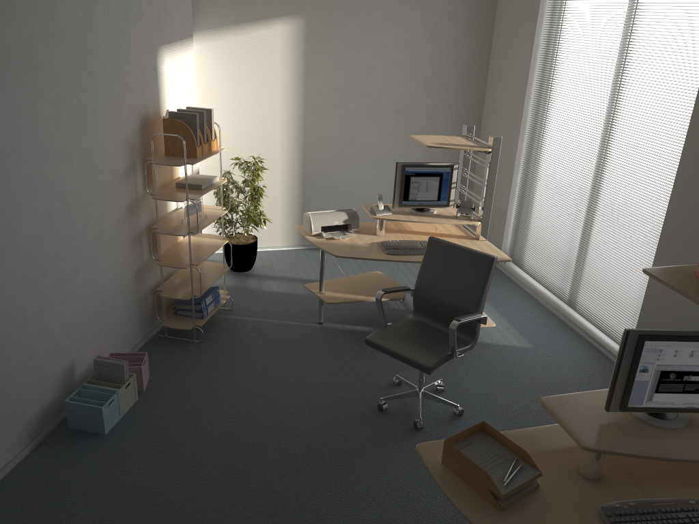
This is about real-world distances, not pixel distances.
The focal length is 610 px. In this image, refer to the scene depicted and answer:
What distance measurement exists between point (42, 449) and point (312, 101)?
154 inches

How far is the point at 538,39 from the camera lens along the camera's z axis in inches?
216

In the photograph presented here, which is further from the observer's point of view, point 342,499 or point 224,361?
point 224,361

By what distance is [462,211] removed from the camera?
4841mm

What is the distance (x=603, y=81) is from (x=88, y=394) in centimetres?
431

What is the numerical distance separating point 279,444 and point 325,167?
3.39m

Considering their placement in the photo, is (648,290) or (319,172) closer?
(648,290)

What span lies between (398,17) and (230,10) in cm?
161

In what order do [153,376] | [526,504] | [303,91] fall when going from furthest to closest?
[303,91]
[153,376]
[526,504]

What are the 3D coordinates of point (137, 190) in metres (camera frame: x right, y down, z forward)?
(-1.48, -0.50, 4.24)

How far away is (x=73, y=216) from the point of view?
3575mm

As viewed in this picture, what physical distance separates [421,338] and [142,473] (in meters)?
1.78

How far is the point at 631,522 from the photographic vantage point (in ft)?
7.05

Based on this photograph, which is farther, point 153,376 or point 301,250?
point 301,250

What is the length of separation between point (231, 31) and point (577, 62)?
10.0 ft

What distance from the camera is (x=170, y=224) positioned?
14.6 ft

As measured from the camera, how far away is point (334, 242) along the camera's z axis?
4.68 meters

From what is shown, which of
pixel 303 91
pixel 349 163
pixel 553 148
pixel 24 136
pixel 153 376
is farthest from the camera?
pixel 349 163

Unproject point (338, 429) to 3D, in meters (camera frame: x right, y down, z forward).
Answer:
(-0.07, 1.03, 3.73)

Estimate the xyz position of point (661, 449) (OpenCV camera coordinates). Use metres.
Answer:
(1.20, 0.72, 2.33)

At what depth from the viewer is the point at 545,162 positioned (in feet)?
18.1

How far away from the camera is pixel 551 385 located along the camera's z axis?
4308 mm

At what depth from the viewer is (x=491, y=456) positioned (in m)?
2.36
